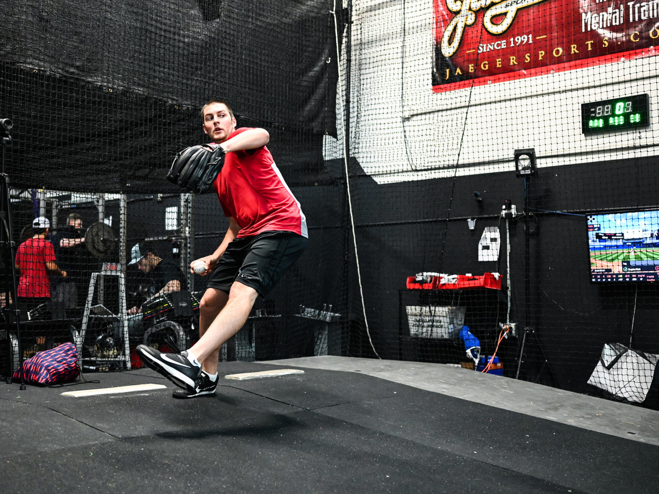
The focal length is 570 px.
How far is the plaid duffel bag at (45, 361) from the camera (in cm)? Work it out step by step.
Edges: (12, 380), (77, 358)
Real size: about 41.4 cm
Size in pixels = sqrt((77 - 12)^2 + (380 - 358)^2) = 69 px
Distance = focal length * real size / size in pixels = 570 * 41.4 / 69 = 342.0 cm
